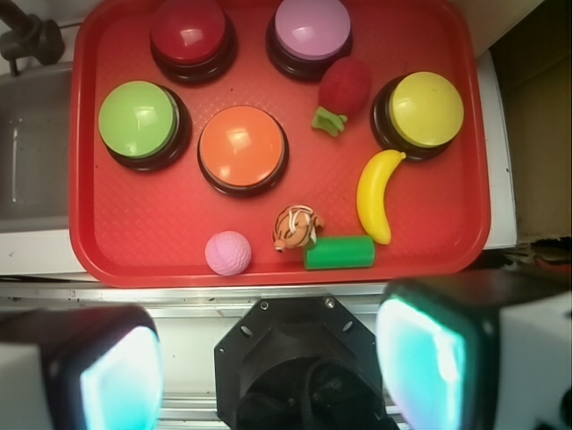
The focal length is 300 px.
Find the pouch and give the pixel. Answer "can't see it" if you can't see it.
can't see it

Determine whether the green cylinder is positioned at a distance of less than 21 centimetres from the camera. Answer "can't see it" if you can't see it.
no

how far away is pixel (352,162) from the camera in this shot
29.1 centimetres

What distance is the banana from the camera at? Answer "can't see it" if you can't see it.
27.0 centimetres

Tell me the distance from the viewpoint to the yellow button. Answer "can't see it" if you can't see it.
25.6 centimetres

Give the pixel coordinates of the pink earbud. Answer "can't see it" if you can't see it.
can't see it

